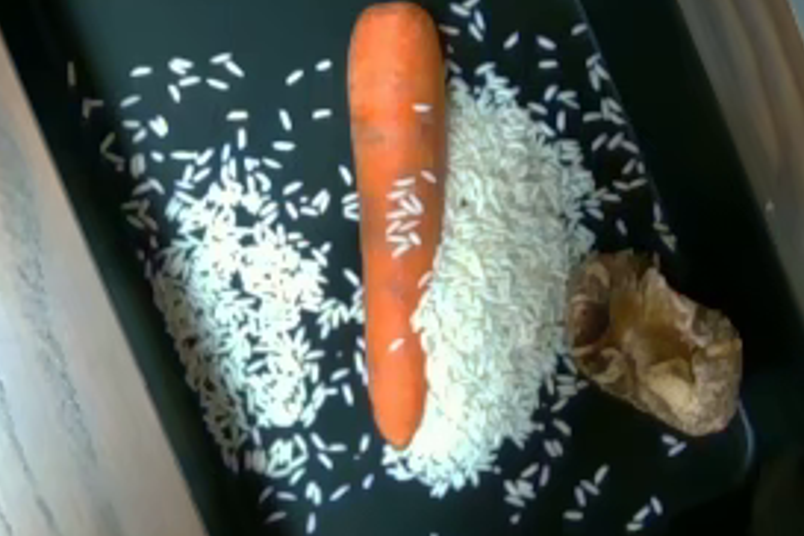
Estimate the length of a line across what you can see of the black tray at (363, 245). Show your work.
Real size ≈ 19.6 cm
Opposite edges: (130, 341), (714, 102)
Size in pixels = √((714 - 130)² + (341 - 102)²) = 631 px
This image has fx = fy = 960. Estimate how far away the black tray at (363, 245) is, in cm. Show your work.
Depth = focal length · real size / size in pixels = 960 · 19.6 / 631 = 29.8 cm
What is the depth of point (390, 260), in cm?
29.1
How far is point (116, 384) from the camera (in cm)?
30.1
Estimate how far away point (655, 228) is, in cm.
32.2
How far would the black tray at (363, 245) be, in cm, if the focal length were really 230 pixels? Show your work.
Depth = focal length · real size / size in pixels = 230 · 19.6 / 631 = 7.1 cm
